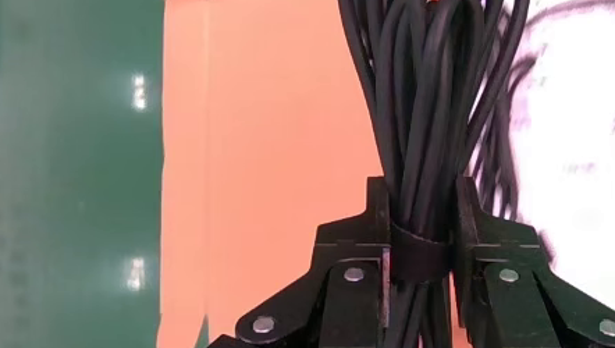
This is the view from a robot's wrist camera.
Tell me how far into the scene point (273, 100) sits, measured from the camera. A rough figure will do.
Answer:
462 mm.
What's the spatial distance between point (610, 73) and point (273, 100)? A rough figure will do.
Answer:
250 mm.
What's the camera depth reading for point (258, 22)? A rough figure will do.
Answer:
475 mm.
